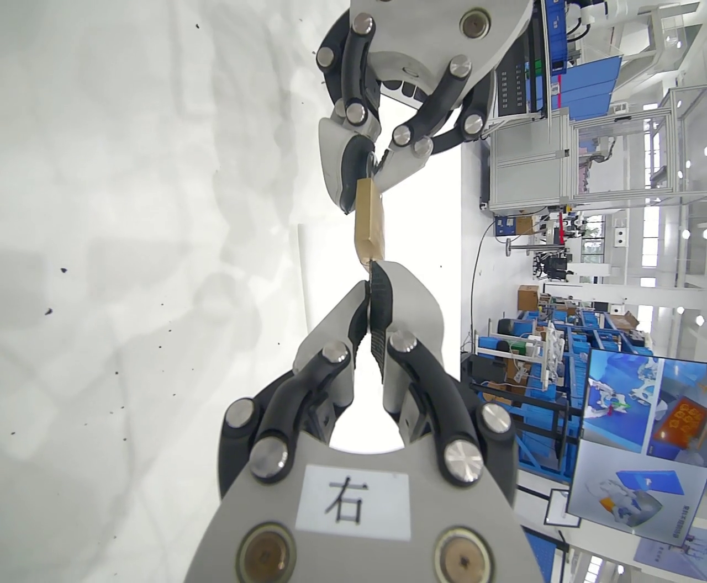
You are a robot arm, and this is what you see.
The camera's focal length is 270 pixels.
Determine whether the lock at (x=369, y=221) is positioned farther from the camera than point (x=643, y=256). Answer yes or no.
no
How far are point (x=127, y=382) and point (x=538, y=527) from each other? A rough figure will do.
3.5m
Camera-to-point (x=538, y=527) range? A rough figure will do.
2.1m
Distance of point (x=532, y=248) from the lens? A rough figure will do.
3.7m
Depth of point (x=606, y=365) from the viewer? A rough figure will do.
1.6m
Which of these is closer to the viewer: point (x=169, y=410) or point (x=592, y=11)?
point (x=169, y=410)
